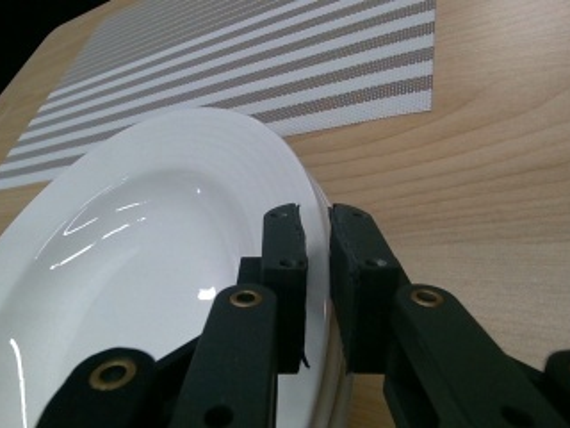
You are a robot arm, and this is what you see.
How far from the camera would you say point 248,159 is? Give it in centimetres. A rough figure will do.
About 15 cm from the camera.
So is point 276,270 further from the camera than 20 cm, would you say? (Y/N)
N
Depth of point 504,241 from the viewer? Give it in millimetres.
Estimated at 147 mm.
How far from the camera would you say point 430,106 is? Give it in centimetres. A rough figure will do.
Depth: 20 cm.
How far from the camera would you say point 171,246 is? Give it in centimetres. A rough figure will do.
Estimated at 18 cm.
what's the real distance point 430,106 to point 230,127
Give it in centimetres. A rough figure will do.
Straight line: 10 cm.
